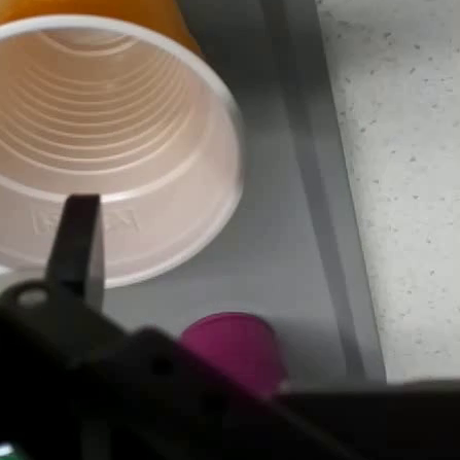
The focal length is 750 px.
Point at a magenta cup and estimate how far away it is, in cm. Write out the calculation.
Position in the image: (226, 338)
Edge pixels: (203, 319), (285, 375)
Size in the image = sqrt((285 - 203)**2 + (375 - 319)**2) = 99 px
Real size ~ 5.3 cm
Depth = focal length * real size / size in the image = 750 * 5.3 / 99 = 40.2 cm
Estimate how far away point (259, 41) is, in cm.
31.8
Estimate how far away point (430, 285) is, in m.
0.42
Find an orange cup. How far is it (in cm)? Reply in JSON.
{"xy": [76, 104], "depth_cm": 27.7}
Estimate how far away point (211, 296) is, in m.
0.41
